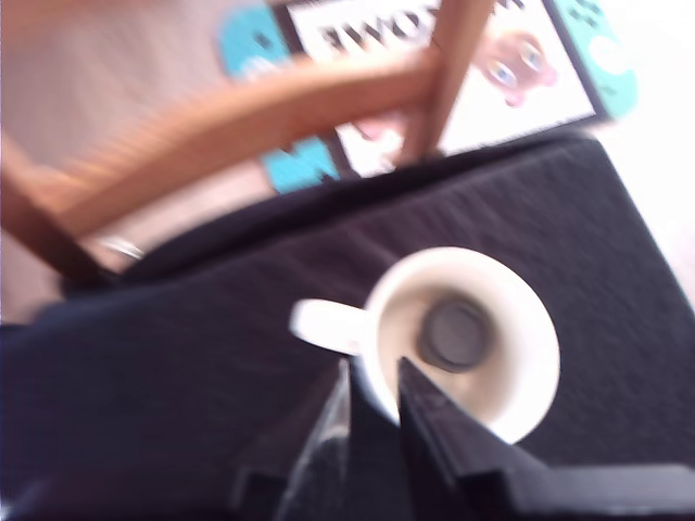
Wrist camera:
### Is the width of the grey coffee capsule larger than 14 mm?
yes

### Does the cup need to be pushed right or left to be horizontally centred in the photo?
left

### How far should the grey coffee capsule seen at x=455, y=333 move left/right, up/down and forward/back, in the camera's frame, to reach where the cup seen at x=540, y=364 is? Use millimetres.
right 30 mm, down 9 mm, back 26 mm

